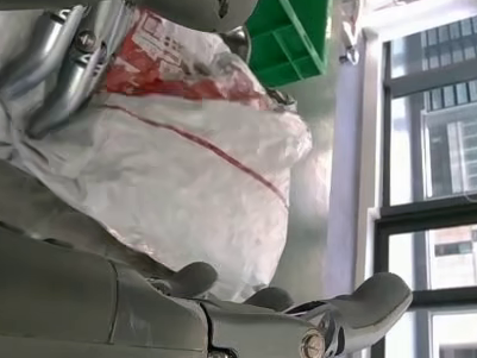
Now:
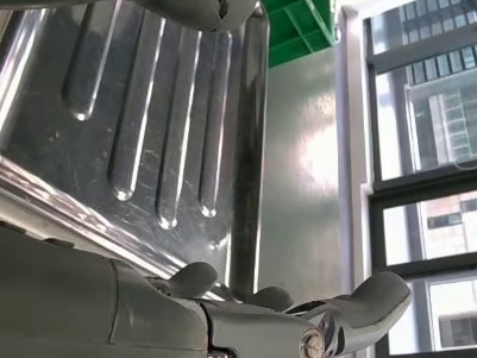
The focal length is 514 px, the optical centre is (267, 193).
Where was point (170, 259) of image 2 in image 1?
hidden
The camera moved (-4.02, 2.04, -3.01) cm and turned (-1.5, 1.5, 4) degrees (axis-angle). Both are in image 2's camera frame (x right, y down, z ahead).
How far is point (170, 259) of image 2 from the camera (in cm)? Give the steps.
In image 1: hidden, so can't triangulate
Estimated depth ~ 31.5 cm
